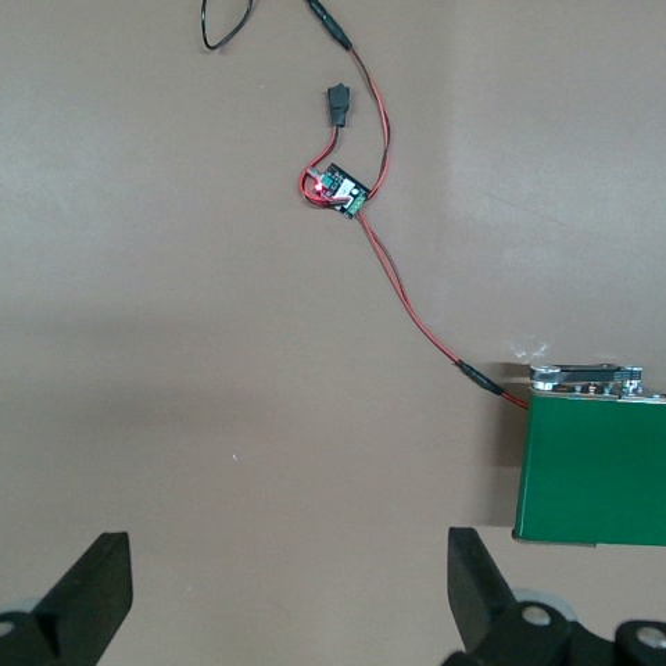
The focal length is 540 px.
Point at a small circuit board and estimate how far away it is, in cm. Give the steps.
Location: (342, 188)
Edge pixels: (321, 176), (361, 205)
Size in the image = sqrt((361 - 321)**2 + (205 - 176)**2) = 49 px
True size ~ 4.9 cm
Distance from the camera = focal length * true size / size in the image = 540 * 4.9 / 49 = 54.0 cm
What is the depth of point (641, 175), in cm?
54.6
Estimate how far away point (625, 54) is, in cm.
52.7
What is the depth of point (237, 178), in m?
0.549
